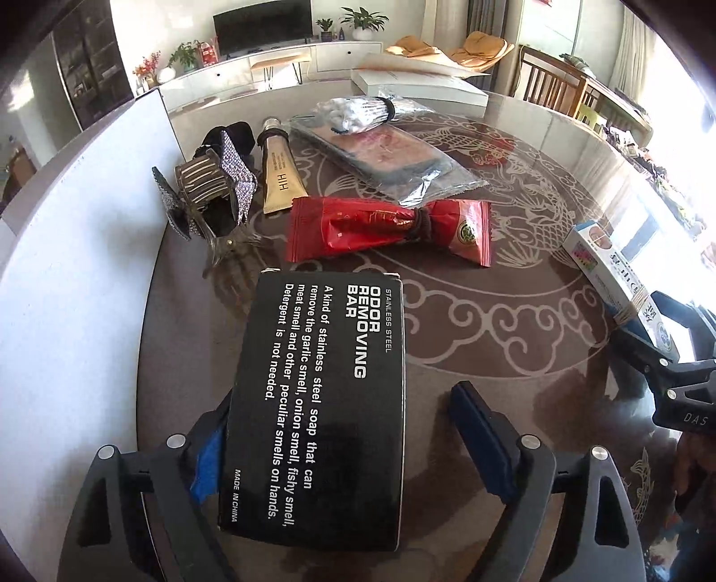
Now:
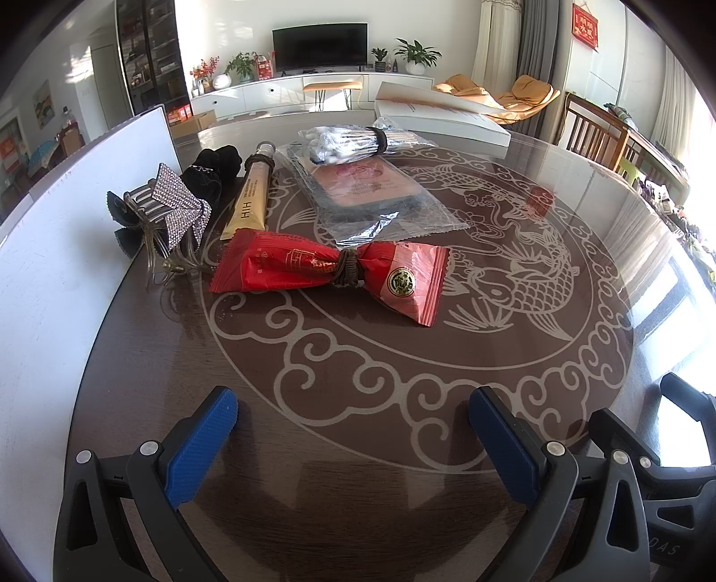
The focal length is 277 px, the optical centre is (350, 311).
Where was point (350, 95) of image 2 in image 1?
[299, 68]
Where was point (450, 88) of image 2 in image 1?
[401, 50]
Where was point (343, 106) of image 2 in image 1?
[294, 80]
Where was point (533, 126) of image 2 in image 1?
[487, 79]
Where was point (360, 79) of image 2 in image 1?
[308, 51]
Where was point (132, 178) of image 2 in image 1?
[143, 164]
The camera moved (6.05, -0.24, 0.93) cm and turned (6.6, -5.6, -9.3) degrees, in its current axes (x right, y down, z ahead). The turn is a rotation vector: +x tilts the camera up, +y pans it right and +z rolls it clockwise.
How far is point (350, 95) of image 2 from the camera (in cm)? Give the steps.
Same point in image 1: (299, 68)
Lens distortion: too large to triangulate
Depth: about 189.0 cm
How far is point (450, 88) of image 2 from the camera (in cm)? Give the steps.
Same point in image 1: (401, 50)
Lens distortion: too large to triangulate
Depth: about 146.1 cm
